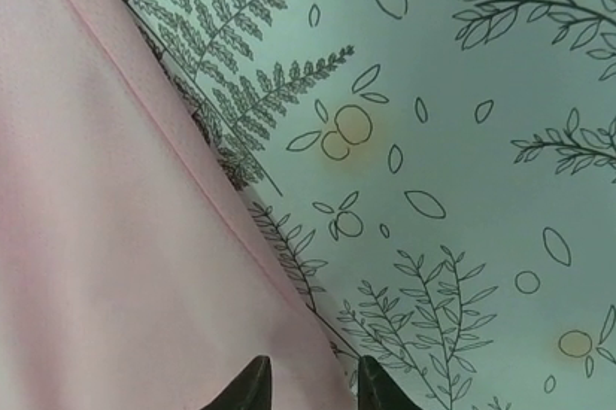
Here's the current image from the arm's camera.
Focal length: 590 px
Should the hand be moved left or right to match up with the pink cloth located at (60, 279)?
left
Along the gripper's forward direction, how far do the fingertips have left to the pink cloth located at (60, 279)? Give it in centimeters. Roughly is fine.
3 cm
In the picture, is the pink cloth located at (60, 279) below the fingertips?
no
